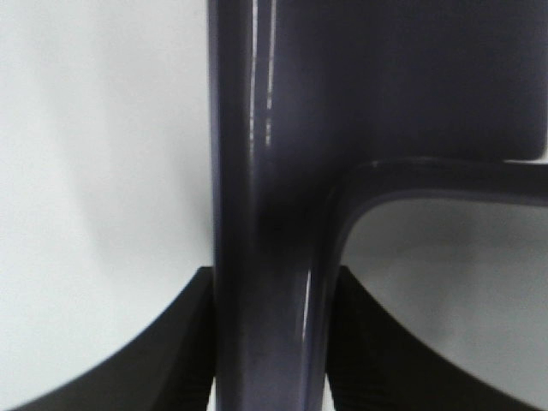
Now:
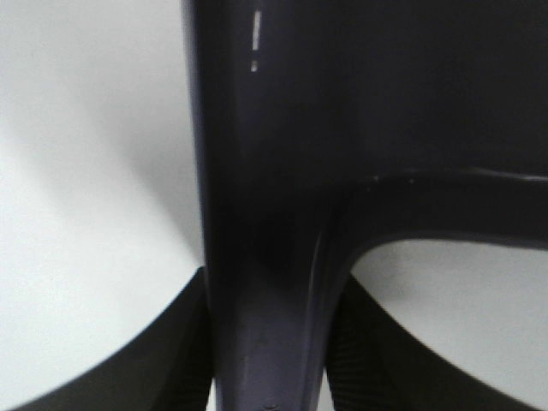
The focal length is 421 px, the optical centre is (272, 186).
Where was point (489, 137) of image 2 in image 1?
out of view
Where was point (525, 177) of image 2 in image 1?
out of view
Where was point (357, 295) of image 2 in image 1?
on the gripper
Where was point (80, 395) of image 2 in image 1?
on the gripper
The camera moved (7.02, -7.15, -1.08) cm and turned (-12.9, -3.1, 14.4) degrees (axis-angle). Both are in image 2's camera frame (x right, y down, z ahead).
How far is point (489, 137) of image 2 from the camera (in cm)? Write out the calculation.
Match in image 1: out of view, so can't triangulate
Depth ≈ 12.2 cm
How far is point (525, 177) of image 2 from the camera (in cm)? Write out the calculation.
Match in image 1: out of view, so can't triangulate
Depth ≈ 12.5 cm
